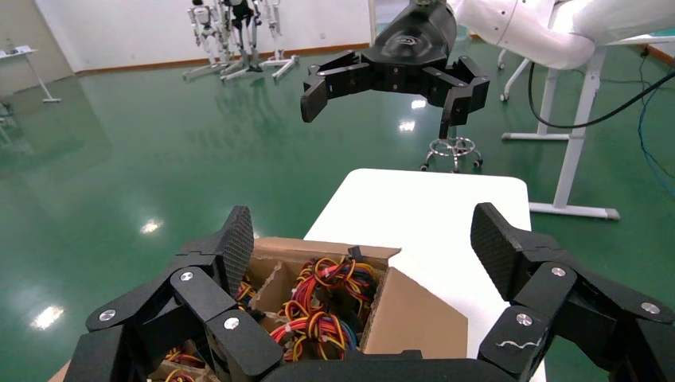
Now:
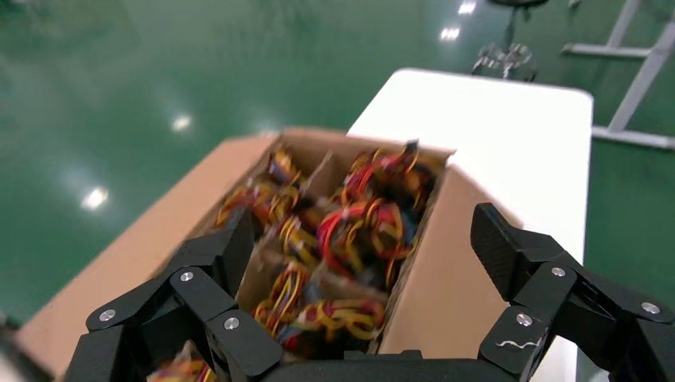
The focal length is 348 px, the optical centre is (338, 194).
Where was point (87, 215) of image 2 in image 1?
[35, 338]
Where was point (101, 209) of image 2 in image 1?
[52, 330]
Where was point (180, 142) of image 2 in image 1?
[146, 248]
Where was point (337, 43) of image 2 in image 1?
[302, 143]
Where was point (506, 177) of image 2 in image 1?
[459, 264]
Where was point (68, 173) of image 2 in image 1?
[21, 290]
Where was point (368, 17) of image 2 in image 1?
[329, 119]
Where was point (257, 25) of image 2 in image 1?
[227, 132]
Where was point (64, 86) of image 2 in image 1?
[29, 199]
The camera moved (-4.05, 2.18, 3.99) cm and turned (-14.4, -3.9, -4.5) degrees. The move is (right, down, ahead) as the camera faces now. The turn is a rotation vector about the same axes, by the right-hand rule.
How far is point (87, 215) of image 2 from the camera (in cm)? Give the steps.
In image 1: (35, 338)
Lens distortion: small
With the camera's turn undone = (35, 338) rotated by (14.4, 3.9, 4.5) degrees = (84, 219)
Disparity in y = 219 - 215 = 4 px, too small to triangulate
Depth by eye: about 179.1 cm
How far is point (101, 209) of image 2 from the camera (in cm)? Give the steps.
In image 1: (52, 330)
Lens distortion: small
With the camera's turn undone = (52, 330) rotated by (14.4, 3.9, 4.5) degrees = (98, 213)
Disparity in y = 213 - 209 = 4 px, too small to triangulate
Depth by eye: about 181.0 cm
